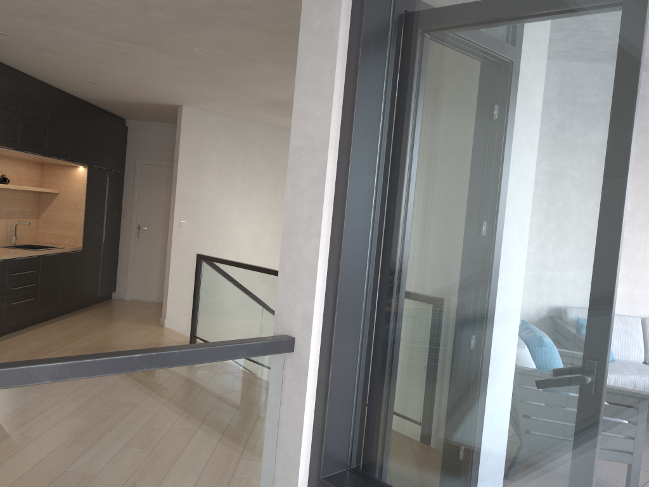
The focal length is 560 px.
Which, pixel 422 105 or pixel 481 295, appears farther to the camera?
pixel 422 105

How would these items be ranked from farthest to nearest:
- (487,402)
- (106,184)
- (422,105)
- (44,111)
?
(106,184) → (44,111) → (422,105) → (487,402)

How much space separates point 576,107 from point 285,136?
6675 mm

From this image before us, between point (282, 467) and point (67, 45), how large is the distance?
4.01m

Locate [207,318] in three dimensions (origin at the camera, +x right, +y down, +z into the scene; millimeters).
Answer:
(-1223, 779, 5879)

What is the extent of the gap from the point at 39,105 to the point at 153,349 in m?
5.38

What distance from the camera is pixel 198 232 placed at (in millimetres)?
7078

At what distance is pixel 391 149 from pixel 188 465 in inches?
45.8

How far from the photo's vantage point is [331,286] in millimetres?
1837

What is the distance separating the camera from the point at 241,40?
396cm

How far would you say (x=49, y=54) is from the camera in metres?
4.86

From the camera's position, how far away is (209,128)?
23.1ft

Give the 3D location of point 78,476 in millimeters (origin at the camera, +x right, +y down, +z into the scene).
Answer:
(-637, 604, 1458)

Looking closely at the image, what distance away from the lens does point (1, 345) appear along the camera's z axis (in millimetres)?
5431

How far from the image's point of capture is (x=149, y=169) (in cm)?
842

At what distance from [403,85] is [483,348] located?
856mm

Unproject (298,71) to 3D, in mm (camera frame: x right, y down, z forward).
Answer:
(-88, -591, 1930)

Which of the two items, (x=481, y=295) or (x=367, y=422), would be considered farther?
(x=367, y=422)

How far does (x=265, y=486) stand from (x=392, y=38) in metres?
1.55

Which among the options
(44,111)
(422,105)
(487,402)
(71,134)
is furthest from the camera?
(71,134)

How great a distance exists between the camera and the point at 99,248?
778 cm

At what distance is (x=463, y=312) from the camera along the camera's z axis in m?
1.62

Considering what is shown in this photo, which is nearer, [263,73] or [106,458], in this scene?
[106,458]
